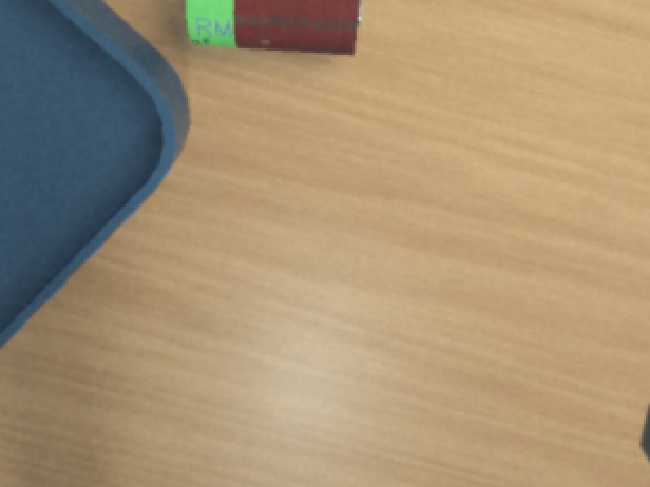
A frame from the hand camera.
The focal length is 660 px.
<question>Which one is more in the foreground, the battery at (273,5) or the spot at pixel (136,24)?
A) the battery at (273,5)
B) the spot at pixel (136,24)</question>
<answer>A</answer>
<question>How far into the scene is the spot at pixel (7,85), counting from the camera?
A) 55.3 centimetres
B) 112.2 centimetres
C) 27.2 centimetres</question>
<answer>C</answer>
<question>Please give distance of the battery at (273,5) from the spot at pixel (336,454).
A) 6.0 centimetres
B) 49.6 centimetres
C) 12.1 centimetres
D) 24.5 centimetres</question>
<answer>D</answer>
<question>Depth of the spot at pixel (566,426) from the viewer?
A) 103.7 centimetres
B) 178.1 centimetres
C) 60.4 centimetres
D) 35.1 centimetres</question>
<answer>D</answer>
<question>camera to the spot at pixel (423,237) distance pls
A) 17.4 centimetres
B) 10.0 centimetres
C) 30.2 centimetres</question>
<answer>C</answer>
